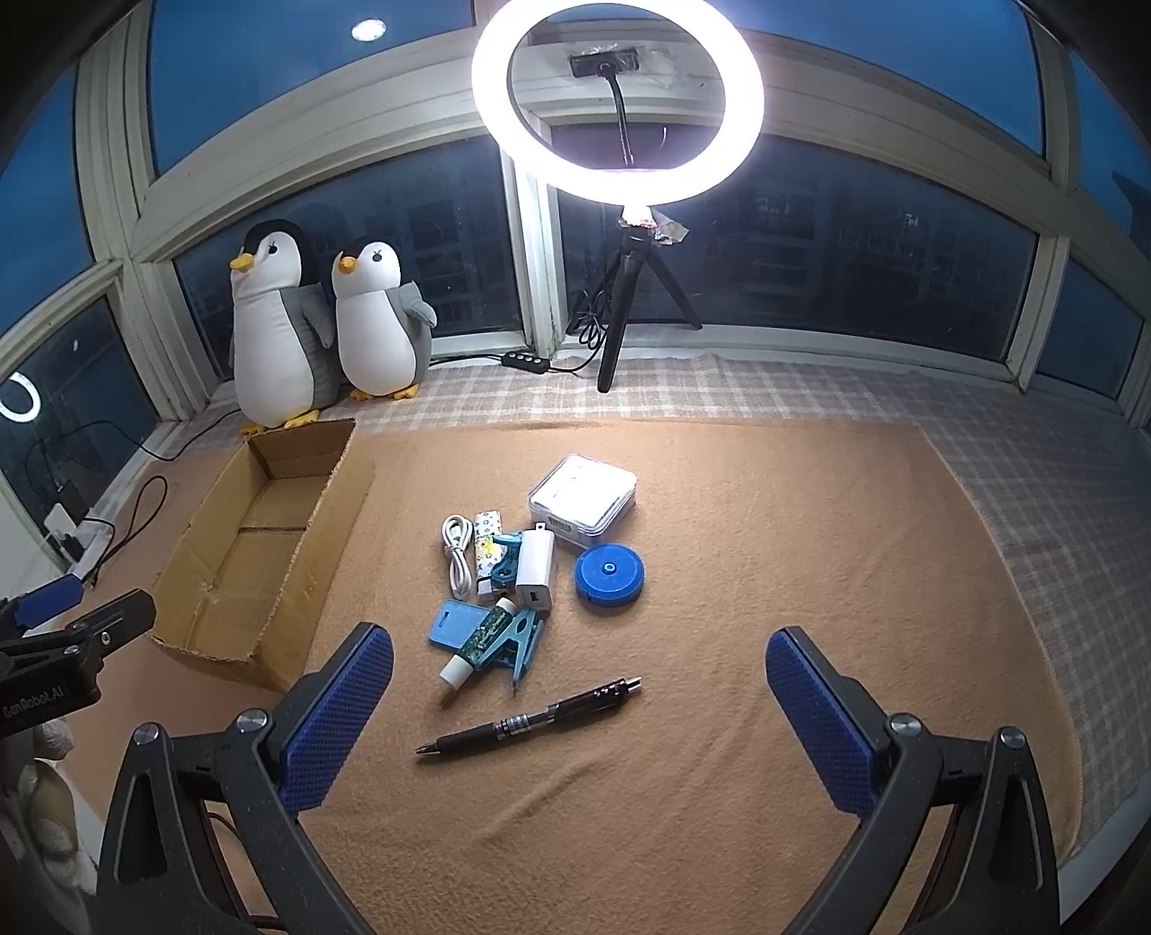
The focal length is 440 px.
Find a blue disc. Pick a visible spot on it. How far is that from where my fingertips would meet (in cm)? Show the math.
Where the fingertips would meet: at (581, 620), depth ≈ 12.9 cm
Blue disc: at (609, 572), depth ≈ 31.1 cm
Ahead = object depth − fingertip depth = 31.1 − 12.9 = 18.2 cm
Right of the fingertips ≈ 2.2 cm
Down from the fingertips ≈ 1.6 cm
Total distance = √(ahead² + right² + down²) = √(18.2² + 2.2² + 1.6²) = 18.4 cm
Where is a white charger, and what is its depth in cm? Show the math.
Location: (537, 544)
Edge pixels: (533, 609), (538, 523)
Span in pixels = √((538 − 533)² + (609 − 523)²) = 86 px
Physical span ≈ 6.1 cm
Distance from the camera = focal length × physical span / span in pixels = 440 × 6.1 / 86 = 31.2 cm
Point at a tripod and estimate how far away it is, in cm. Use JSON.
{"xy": [637, 244], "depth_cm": 42.4}
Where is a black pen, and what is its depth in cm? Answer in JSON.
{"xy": [609, 696], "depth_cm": 25.0}
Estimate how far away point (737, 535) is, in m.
0.340
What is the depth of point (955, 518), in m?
0.322
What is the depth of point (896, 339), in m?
0.551
